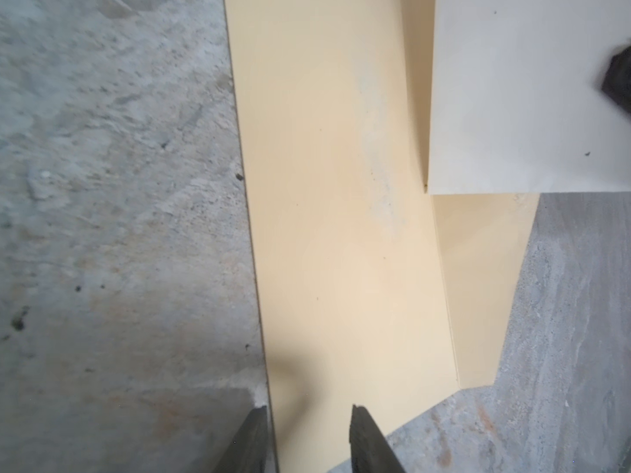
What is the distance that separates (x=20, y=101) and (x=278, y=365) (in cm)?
10.0

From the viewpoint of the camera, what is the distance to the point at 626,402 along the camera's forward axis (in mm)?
332

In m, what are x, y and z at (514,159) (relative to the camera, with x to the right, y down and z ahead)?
(0.096, -0.034, 0.145)

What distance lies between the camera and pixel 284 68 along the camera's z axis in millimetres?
120

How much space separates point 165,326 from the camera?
0.083 meters

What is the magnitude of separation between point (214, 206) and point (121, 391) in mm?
56

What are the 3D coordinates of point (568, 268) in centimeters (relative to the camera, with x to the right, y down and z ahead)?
(23.8, 2.9, 27.7)

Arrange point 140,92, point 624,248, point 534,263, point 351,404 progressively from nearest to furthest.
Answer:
1. point 140,92
2. point 351,404
3. point 534,263
4. point 624,248

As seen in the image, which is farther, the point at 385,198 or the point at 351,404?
the point at 385,198

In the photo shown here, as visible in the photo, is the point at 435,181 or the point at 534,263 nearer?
the point at 435,181

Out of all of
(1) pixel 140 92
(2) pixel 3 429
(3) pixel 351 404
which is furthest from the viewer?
(3) pixel 351 404

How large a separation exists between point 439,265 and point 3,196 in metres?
0.172

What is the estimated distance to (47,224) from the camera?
72 mm

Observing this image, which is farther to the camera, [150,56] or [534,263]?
[534,263]

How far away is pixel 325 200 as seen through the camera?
12.2 cm

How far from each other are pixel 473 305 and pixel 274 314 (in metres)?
0.125

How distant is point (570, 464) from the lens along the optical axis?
0.751ft

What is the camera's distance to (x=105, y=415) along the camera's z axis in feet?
0.237

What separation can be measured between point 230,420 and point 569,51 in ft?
0.628

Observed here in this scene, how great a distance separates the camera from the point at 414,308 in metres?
0.144

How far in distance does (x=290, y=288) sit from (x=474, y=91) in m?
0.126

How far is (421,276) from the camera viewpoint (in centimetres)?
15.1

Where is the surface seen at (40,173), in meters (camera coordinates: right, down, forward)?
(-0.070, -0.015, 0.073)
